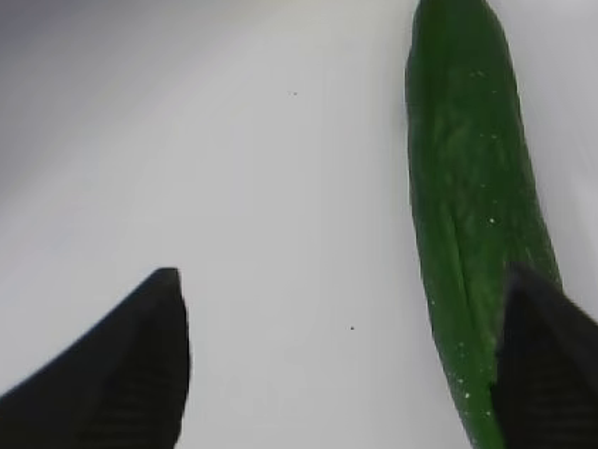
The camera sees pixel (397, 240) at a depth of 0.268 metres.
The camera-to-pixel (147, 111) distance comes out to 0.264 metres.
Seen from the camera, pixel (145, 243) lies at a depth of 0.262 metres.
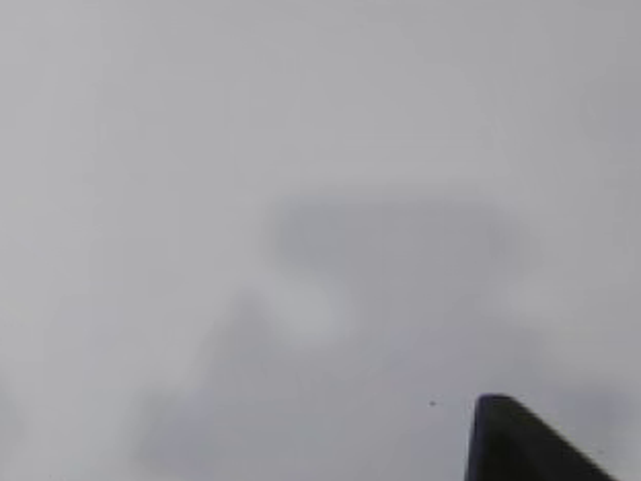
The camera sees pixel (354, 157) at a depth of 0.441 metres.
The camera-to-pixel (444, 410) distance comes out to 0.379 metres.
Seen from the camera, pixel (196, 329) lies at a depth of 0.387 metres.
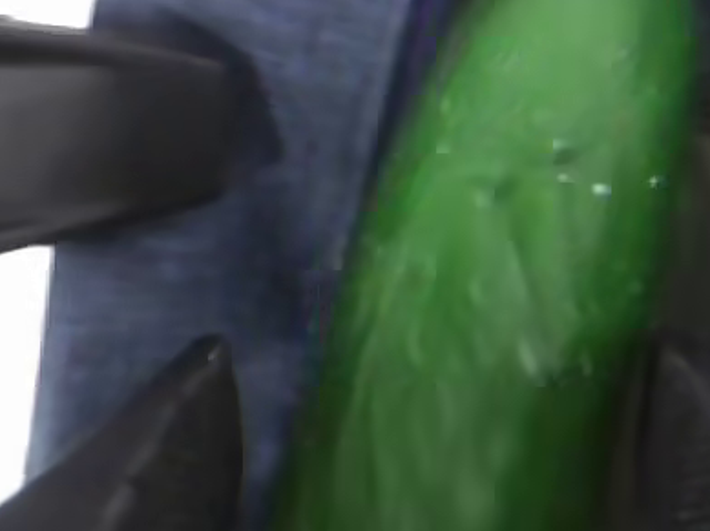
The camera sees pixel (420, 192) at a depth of 0.116 metres.
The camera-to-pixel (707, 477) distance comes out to 0.092 metres.
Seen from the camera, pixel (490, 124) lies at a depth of 0.113 metres.
